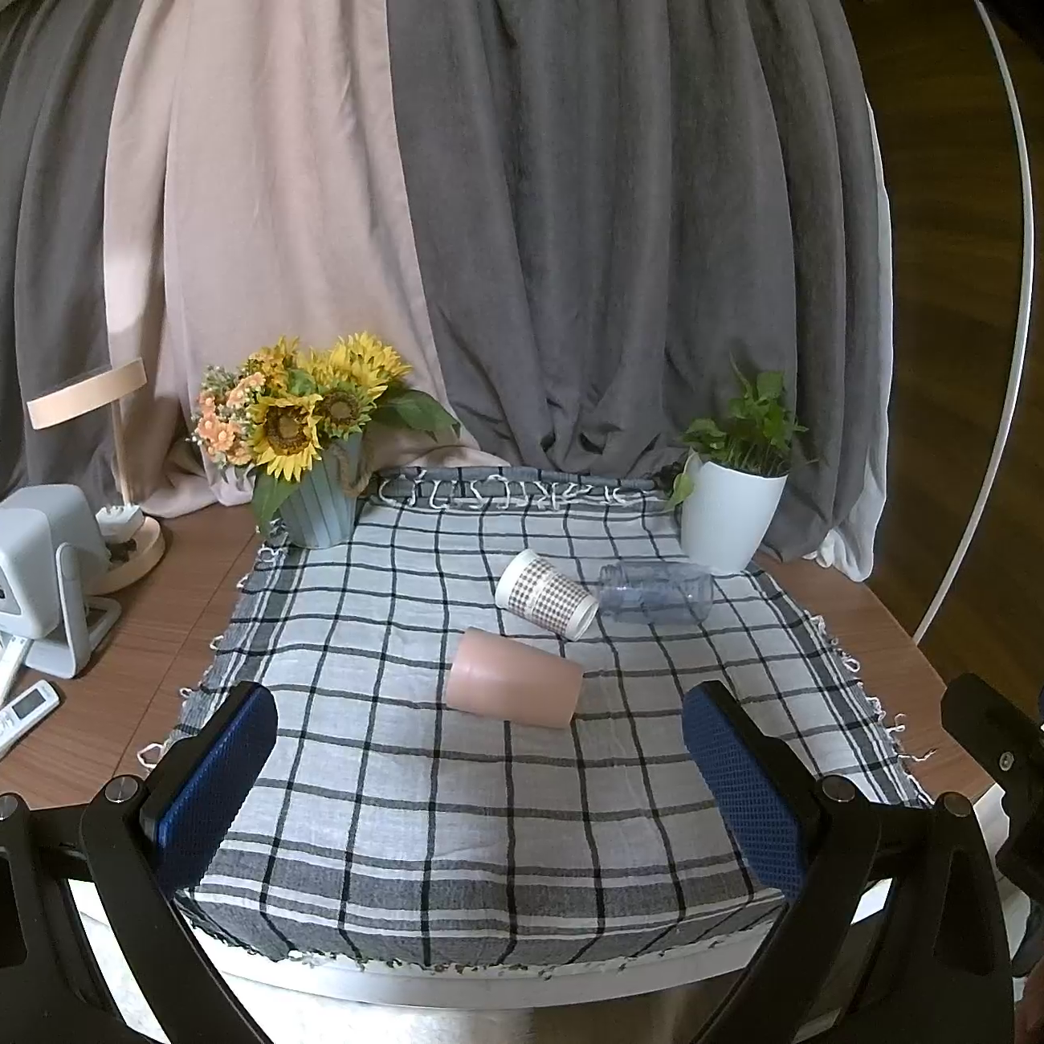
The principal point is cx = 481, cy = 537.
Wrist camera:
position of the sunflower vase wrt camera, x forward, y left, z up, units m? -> (0.611, 0.204, 0.048)
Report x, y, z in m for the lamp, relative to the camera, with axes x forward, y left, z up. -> (0.424, 0.449, 0.173)
